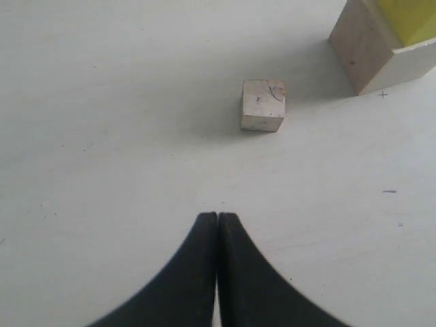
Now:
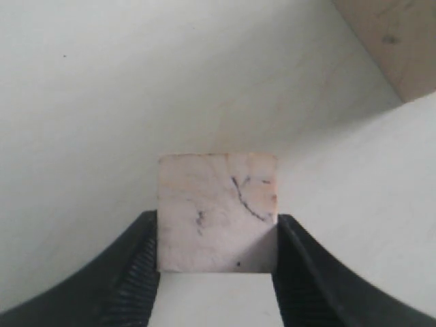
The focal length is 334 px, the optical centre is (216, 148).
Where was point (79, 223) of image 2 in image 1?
[196, 111]
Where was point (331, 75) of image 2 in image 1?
[325, 76]
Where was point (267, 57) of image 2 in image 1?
[298, 62]
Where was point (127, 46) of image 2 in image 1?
[236, 44]
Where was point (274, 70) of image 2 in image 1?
[300, 68]
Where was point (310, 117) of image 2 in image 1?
[312, 91]
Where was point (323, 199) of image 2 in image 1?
[311, 126]
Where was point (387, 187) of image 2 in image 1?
[342, 128]
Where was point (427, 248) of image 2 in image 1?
[355, 158]
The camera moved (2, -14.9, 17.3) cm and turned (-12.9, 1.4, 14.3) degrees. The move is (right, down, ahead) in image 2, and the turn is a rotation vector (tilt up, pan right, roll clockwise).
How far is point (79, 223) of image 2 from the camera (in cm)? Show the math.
Same point in image 1: (196, 111)
Lens distortion: small
Without the rotation = (196, 111) rotated by (12.9, -1.4, -14.3) degrees = (168, 40)
Shift in y = 40 - 223 = -183 px
Pixels from centre = 40 - 148 = -108 px
Depth = (focal length · move down - pixels from centre · move ahead) / shift = (334 · (-14.9) - (-108) · 17.3) / (-183) = (-4976.6 - (-1868.4)) / (-183) = -3108.2 / (-183) = 17.0 cm
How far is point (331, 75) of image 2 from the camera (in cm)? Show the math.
Same point in image 1: (325, 76)
Lens distortion: small
Without the rotation = (325, 76) rotated by (12.9, -1.4, -14.3) degrees = (293, -33)
Shift in y = -33 - 75 = -108 px
Pixels from centre = -33 - 148 = -181 px
Depth = (focal length · move down - pixels from centre · move ahead) / shift = (334 · (-14.9) - (-181) · 17.3) / (-108) = (-4976.6 - (-3131.3)) / (-108) = -1845.3 / (-108) = 17.1 cm
